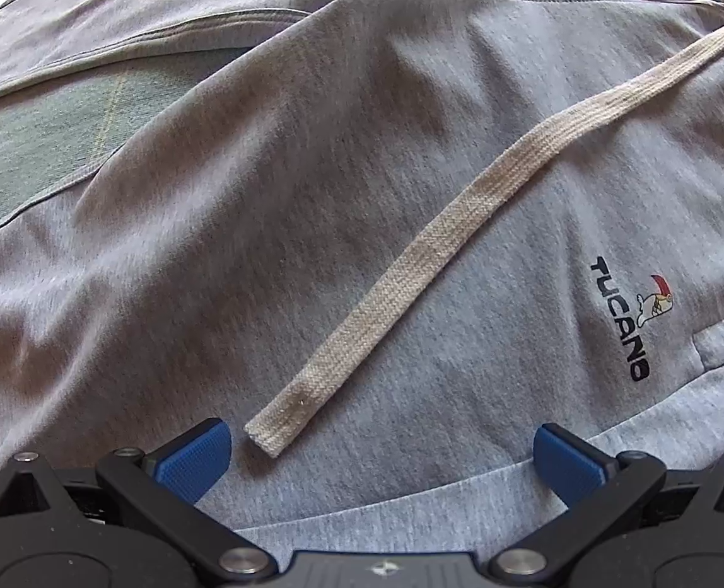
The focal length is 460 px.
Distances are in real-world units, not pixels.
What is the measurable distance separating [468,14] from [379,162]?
3.66 inches

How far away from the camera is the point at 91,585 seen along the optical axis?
45 mm

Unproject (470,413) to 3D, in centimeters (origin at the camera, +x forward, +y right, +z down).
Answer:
(14.9, 3.6, 4.0)

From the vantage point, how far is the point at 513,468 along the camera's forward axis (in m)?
0.142

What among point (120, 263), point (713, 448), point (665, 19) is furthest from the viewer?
point (665, 19)

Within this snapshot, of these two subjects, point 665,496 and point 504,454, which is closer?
point 665,496

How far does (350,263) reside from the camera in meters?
0.171

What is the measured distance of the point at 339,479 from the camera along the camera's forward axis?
15.2 centimetres

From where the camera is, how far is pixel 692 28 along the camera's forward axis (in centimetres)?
18.4

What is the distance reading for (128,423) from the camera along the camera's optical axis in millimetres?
166

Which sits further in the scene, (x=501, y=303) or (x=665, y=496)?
(x=501, y=303)

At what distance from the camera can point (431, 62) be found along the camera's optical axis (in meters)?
0.175

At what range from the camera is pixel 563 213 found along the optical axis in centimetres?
16.3

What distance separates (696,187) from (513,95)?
0.092 meters

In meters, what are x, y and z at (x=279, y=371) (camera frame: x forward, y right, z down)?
(0.165, -0.030, 0.028)

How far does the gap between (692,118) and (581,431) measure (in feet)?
0.519

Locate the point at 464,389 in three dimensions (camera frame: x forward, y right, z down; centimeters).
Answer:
(15.1, 3.4, 3.2)

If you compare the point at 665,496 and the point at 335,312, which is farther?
the point at 335,312

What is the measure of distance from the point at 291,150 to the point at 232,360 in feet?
0.255

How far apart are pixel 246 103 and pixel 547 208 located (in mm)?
118

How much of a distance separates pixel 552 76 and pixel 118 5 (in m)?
0.298

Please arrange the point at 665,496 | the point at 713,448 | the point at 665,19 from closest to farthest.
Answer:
the point at 665,496, the point at 713,448, the point at 665,19

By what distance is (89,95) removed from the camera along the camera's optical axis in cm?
23.3
